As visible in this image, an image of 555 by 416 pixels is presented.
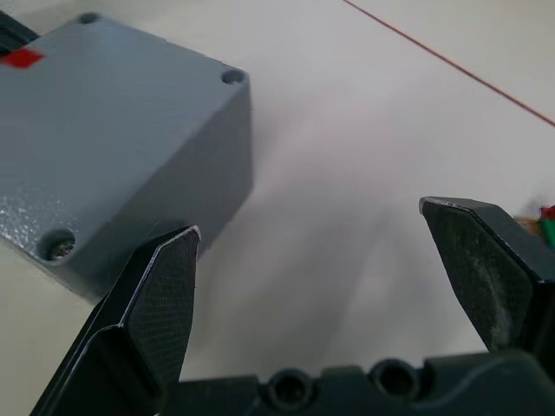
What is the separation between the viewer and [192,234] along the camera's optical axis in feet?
0.333

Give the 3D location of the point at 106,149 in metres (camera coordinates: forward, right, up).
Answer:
(0.085, -0.044, 0.014)

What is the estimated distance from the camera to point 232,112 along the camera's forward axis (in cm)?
10.4

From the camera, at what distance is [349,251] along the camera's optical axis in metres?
0.136

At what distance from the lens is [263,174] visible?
0.501 feet

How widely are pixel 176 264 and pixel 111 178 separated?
2.7cm

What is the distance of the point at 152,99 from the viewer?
0.097 m

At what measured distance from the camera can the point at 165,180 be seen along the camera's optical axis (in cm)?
8.6

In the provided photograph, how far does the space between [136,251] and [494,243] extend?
0.080m

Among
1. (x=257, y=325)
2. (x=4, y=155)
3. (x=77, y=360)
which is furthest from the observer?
(x=257, y=325)

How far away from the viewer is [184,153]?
9.0cm

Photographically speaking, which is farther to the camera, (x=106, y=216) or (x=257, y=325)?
(x=257, y=325)

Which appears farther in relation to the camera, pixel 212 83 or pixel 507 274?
pixel 212 83

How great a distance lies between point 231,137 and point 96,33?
5.9 centimetres

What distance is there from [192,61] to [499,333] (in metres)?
0.110

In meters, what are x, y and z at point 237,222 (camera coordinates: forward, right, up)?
(0.139, -0.017, -0.007)

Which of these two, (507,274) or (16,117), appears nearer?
(507,274)

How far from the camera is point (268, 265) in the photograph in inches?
5.12

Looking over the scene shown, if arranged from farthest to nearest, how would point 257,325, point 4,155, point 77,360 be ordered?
point 257,325 > point 4,155 > point 77,360

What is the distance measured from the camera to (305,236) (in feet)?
0.455

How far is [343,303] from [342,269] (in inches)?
0.54

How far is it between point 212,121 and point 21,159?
1.90 inches

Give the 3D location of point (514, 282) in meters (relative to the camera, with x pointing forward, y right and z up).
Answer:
(0.063, 0.044, -0.014)
